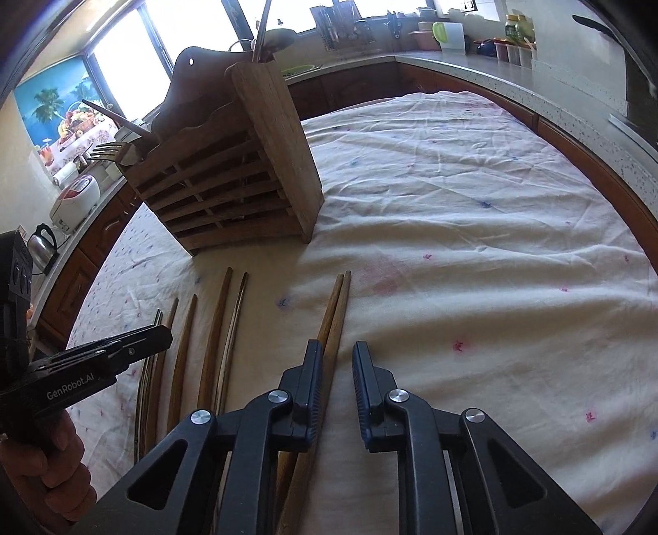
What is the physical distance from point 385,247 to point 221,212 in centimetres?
12.7

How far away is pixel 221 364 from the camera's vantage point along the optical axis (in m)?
0.143

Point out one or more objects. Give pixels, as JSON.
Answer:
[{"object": "fork", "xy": [107, 150]}]

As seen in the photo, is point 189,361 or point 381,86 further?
point 381,86

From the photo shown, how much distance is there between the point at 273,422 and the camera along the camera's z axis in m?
0.071

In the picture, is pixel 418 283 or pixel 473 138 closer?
pixel 418 283

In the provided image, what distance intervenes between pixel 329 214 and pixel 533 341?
0.564 feet

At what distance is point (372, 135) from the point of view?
280 mm

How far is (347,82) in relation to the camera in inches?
34.49

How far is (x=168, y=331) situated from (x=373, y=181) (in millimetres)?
211

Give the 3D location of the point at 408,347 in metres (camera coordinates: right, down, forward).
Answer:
(0.038, 0.033, 0.121)

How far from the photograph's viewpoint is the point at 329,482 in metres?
0.090

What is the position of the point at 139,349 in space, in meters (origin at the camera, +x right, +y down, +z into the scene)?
(-0.132, 0.045, 0.131)

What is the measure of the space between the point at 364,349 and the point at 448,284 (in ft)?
0.204

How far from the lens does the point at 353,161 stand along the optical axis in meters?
0.249

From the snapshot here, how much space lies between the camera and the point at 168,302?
0.200 m

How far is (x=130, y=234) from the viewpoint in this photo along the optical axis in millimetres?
369
